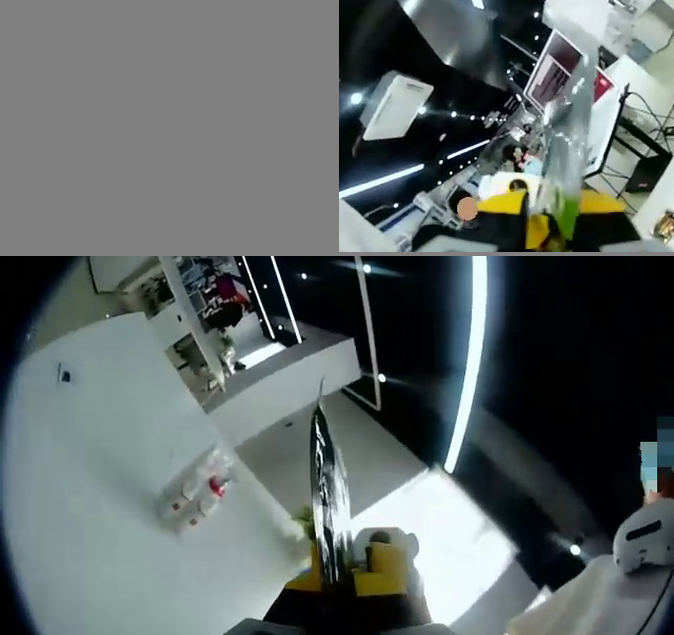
**Question:** Let me know the depth of the surface at (365, 68).
1. 2.04 meters 2. 1.08 meters
**Answer:** 1

**Question:** Is the surface at (397, 218) less than 11 meters away from where the picture was taken?
1. No 2. Yes
**Answer:** 2

**Question:** What distance is the surface at (426, 216) from the camera at?
1. 9.58 meters 2. 6.80 meters 3. 4.82 meters
**Answer:** 3

**Question:** What's the distance to the surface at (651, 96) from the camera position?
1. 2.55 meters 2. 1.09 meters 3. 0.71 meters 4. 1.67 meters
**Answer:** 4

**Question:** Identify the one closer to the camera: the surface at (611, 23) or the surface at (661, 12).
1. the surface at (661, 12) 2. the surface at (611, 23)
**Answer:** 1

**Question:** For this image, determine the depth of the surface at (639, 100).
1. 2.42 meters 2. 1.69 meters
**Answer:** 2

**Question:** Give me the direct distance from the surface at (397, 218) to the surface at (639, 100).
1. 5.74 meters 2. 9.90 meters
**Answer:** 1

**Question:** Estimate the real-world distance between the surface at (365, 68) and the surface at (661, 12).
1. 4.33 meters 2. 2.72 meters
**Answer:** 1

